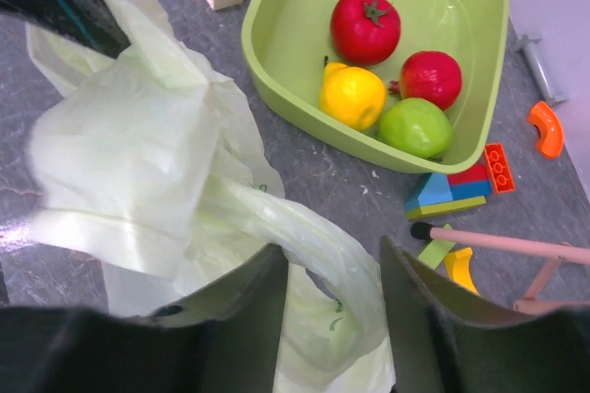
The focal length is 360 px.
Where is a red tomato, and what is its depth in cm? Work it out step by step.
Location: (364, 27)
Edges: (331, 33), (399, 33)
Apparent size = 399 - 331 = 68 px
True size ~ 7.6 cm
Distance from the camera = focal length * true size / apparent size = 360 * 7.6 / 68 = 40.2 cm
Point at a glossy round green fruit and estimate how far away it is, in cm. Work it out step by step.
Location: (413, 124)
Edges: (385, 113), (451, 141)
Apparent size = sqrt((451 - 385)**2 + (141 - 113)**2) = 72 px
True size ~ 7.6 cm
Distance from the camera = focal length * true size / apparent size = 360 * 7.6 / 72 = 38.0 cm
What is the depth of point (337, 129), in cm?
32.7
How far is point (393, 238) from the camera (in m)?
0.41
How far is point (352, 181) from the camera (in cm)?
41.0
